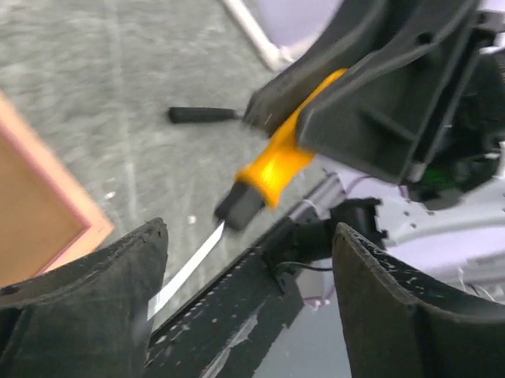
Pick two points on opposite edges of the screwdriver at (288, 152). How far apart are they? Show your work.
True size: about 1.7 cm
Edges: (271, 136), (305, 167)
Size in pixels = sqrt((305 - 271)^2 + (167 - 136)^2) = 46 px
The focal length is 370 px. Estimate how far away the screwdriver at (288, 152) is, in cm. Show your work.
Distance from the camera = focal length * true size / size in pixels = 370 * 1.7 / 46 = 13.7 cm
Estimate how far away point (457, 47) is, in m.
0.165
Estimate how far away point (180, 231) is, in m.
0.409
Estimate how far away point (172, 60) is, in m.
0.479
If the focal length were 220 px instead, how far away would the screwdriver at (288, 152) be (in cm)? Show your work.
Distance from the camera = focal length * true size / size in pixels = 220 * 1.7 / 46 = 8.1 cm
